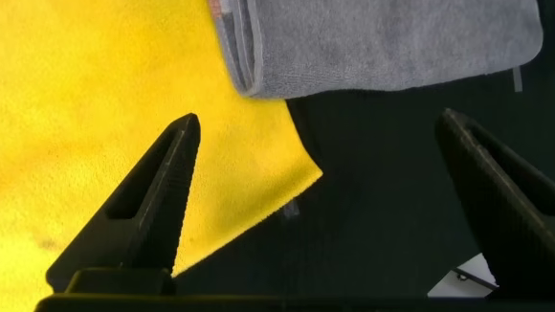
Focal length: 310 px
1. Along the viewing direction, how far away is the point at (x=318, y=65)?
The picture puts the point at (x=318, y=65) at a depth of 22.7 centimeters.
2. How far would I have to move to get from the point at (x=318, y=65) to the point at (x=358, y=167) in a straight line?
distance from the point at (x=318, y=65) to the point at (x=358, y=167) is roughly 9.9 centimeters
3. What depth would a depth sensor at the camera report for the point at (x=358, y=167)?
Relative to the camera, the point at (x=358, y=167) sits at a depth of 27.4 centimeters.
4. the depth at the point at (x=412, y=152)?
From the lens, the point at (x=412, y=152) is about 30.1 centimeters away.
